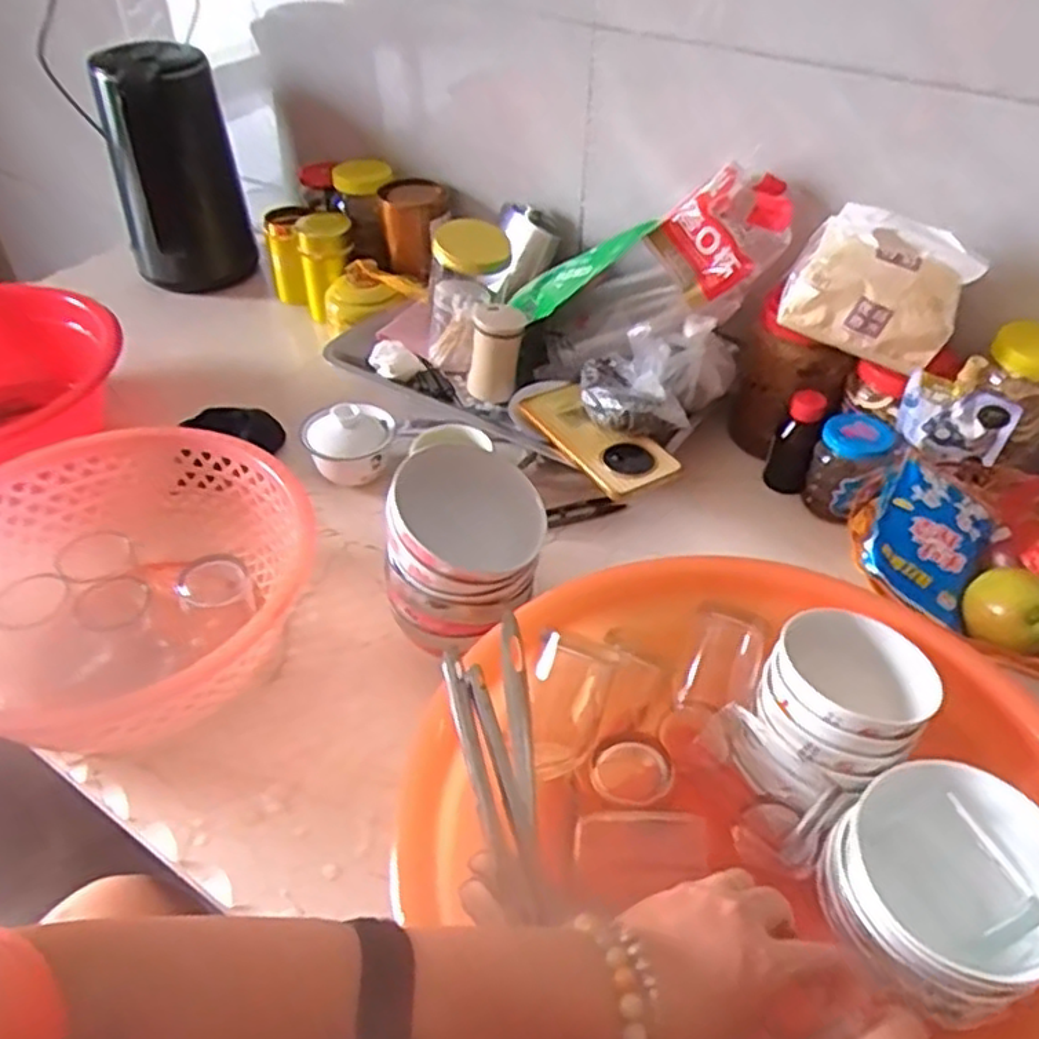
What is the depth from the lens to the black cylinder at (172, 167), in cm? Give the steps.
Edges: (142, 40), (207, 294)
Actual span across the line of sight ≈ 32.0 cm
Span in pixels = √((207 − 142)² + (294 − 40)²) = 262 px
Focal length ≈ 830 px
Distance from the camera = focal length × actual span / span in pixels = 830 × 32.0 / 262 = 101.4 cm
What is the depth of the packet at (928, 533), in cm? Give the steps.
Edges: (873, 500), (982, 560)
Actual span across the line of sight ≈ 10.1 cm
Span in pixels = √((982 − 873)² + (560 − 500)²) = 124 px
Distance from the camera = focal length × actual span / span in pixels = 830 × 10.1 / 124 = 67.6 cm
